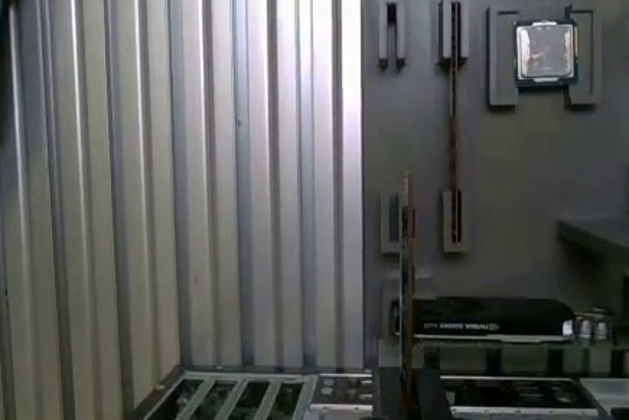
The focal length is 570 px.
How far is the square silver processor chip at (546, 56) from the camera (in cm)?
32.3
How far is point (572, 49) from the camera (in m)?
0.32
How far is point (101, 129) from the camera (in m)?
0.35
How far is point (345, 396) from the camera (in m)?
0.32
